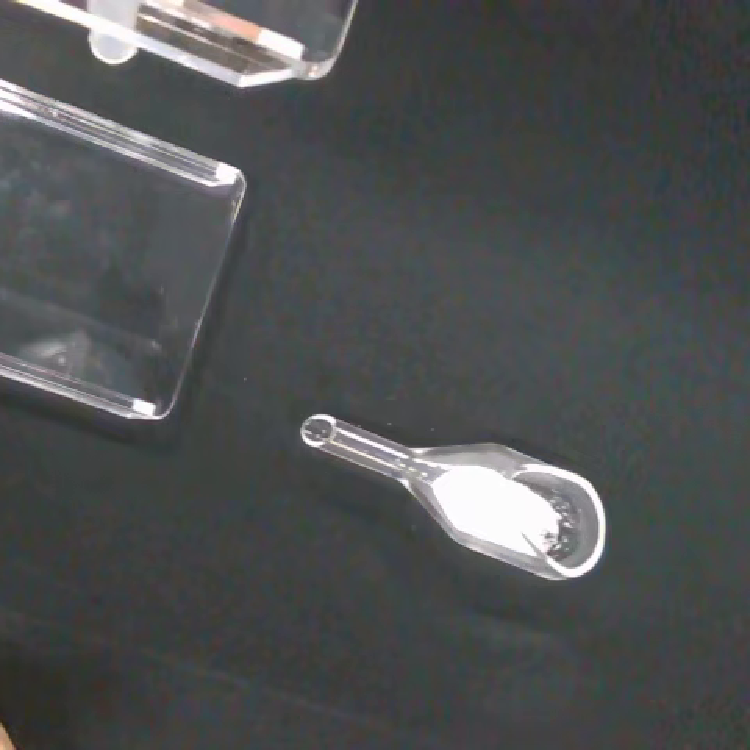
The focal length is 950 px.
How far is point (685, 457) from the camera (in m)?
0.350
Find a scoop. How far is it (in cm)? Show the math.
Location: (467, 497)
Endpoints: (302, 423), (605, 544)
Apparent span = √((605 − 302)² + (544 − 423)²) = 326 px
Physical span ≈ 10.8 cm
Depth = focal length × physical span / apparent span = 950 × 10.8 / 326 = 31.5 cm
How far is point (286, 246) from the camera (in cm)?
34.1
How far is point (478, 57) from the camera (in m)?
0.380
